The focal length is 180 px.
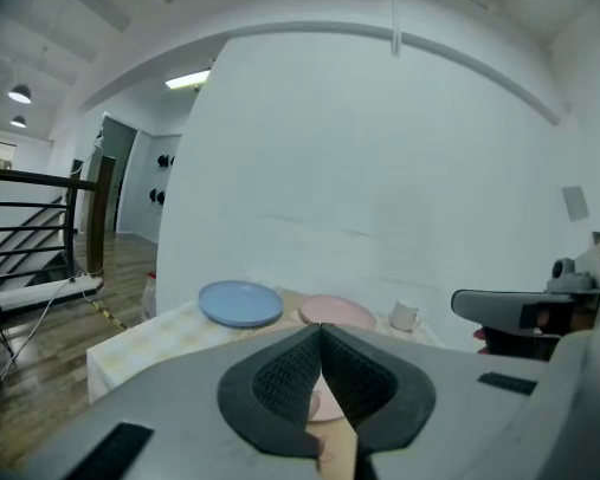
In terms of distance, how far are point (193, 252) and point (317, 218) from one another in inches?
24.40

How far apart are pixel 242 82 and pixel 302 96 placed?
0.365 meters

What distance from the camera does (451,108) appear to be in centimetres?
53.7

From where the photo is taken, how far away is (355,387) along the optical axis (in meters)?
0.072

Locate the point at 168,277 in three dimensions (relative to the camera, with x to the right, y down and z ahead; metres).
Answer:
(-0.716, 0.201, 0.857)

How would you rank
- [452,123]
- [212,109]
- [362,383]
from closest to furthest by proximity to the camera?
1. [362,383]
2. [452,123]
3. [212,109]

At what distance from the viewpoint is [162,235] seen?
85.7cm

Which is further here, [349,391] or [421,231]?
[421,231]

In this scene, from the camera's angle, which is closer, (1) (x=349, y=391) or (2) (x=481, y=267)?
(1) (x=349, y=391)

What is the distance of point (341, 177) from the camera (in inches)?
25.98

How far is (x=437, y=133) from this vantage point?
1.851 ft

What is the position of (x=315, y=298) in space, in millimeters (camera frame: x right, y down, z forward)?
(53, 211, 620)

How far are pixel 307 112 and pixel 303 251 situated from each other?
59.4cm

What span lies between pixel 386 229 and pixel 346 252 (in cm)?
17.9

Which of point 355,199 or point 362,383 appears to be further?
point 355,199

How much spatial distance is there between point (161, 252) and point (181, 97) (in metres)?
4.253

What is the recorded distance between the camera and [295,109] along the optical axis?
0.683m

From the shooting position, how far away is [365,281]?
2.157 ft

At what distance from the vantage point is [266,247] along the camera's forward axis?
2.407 ft

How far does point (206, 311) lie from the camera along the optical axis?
1.322ft

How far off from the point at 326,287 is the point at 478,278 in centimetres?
68.3

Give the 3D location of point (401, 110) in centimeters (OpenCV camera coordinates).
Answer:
(42.4, -56.0, 59.0)

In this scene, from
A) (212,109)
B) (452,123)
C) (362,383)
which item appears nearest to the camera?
(362,383)
